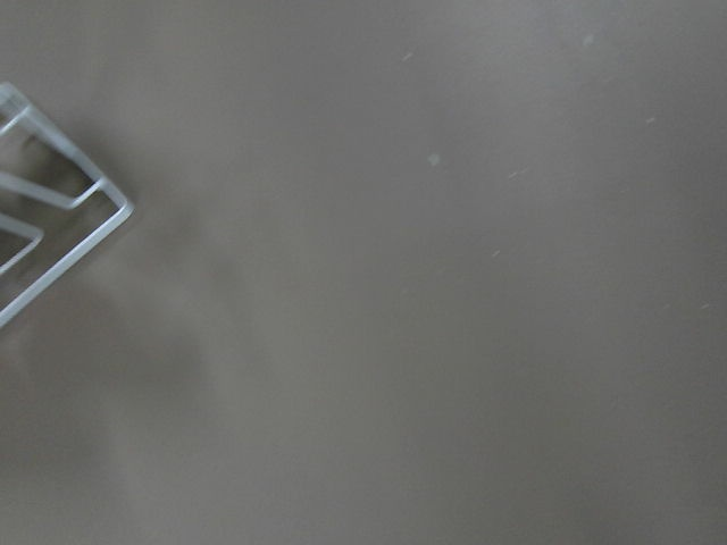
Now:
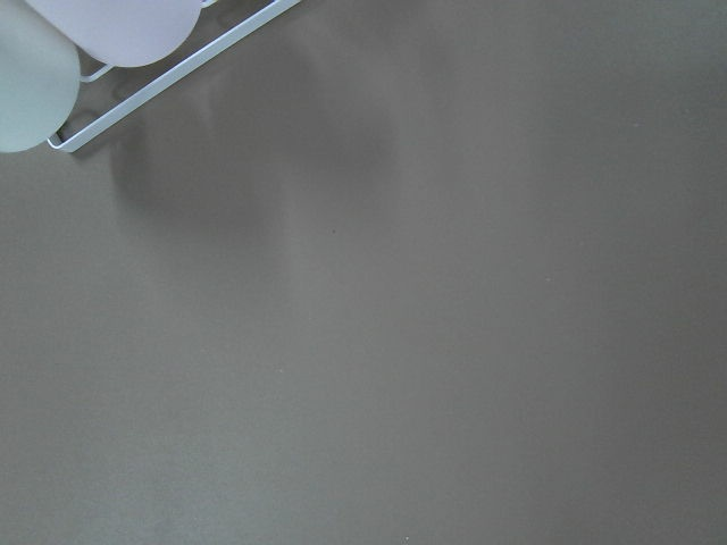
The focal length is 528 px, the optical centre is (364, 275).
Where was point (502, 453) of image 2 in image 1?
[413, 519]
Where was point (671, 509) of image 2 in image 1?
out of view
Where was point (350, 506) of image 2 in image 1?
out of view
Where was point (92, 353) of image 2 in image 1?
out of view
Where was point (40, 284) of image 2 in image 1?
out of view
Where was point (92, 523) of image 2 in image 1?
out of view
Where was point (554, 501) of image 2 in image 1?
out of view
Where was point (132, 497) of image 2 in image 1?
out of view
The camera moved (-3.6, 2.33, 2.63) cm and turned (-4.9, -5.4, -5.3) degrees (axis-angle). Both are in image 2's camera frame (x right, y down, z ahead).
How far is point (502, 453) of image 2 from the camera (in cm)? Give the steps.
Same point in image 1: (413, 519)
Lens distortion: small
Without the rotation = (413, 519) rotated by (4.9, 5.4, 5.3) degrees = (441, 474)
Disparity in x = 441 - 502 = -61 px
Pixels from centre = 441 - 364 = 77 px
Depth = (focal length * move right - pixels from centre * move ahead) / disparity = (528 * (-3.6) - 77 * 2.63) / (-61) = (-1900.8 - 202.51) / (-61) = -2103.31 / (-61) = 34.5 cm
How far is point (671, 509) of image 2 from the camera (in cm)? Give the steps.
Same point in image 1: out of view, so can't triangulate
Depth by eye ≈ 33.7 cm
